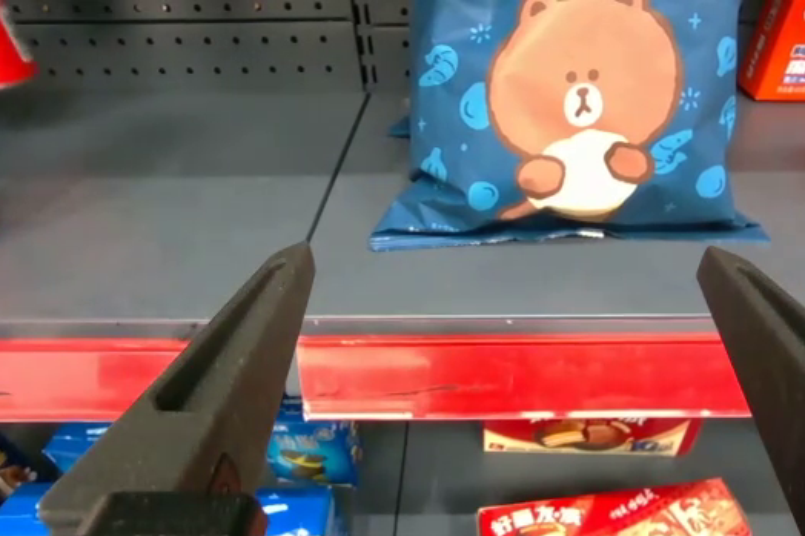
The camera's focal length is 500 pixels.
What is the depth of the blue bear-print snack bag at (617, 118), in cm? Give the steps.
Actual span ~ 16.7 cm
Opposite edges: (410, 125), (734, 115)
Span in pixels = sqrt((734 - 410)**2 + (125 - 115)**2) = 324 px
Distance = focal length * actual span / span in pixels = 500 * 16.7 / 324 = 25.8 cm
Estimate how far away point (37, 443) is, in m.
0.545
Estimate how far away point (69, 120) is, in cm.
40.9
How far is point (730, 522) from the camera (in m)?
0.463
